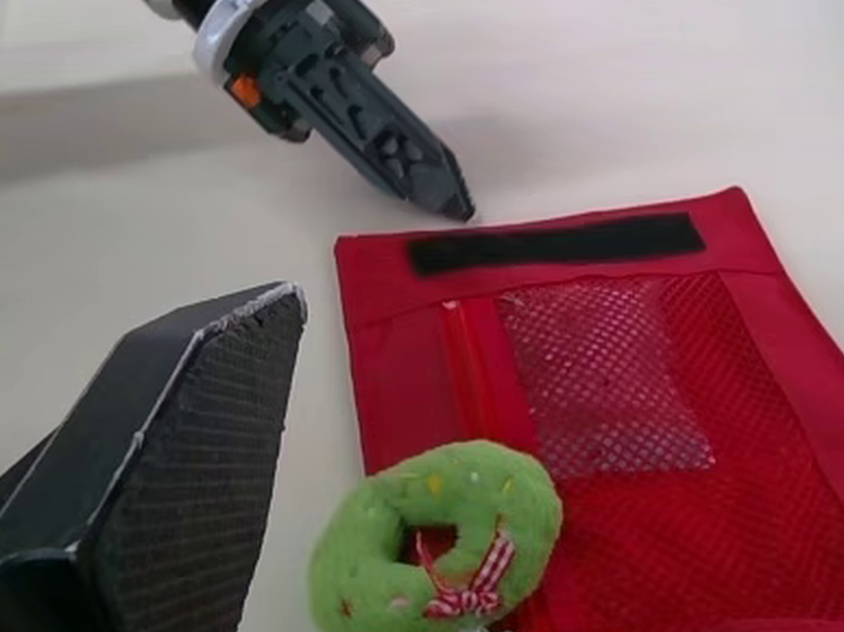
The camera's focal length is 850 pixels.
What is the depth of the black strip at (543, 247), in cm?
35.7
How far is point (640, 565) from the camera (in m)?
0.244
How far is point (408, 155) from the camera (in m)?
0.334
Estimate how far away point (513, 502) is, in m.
0.230
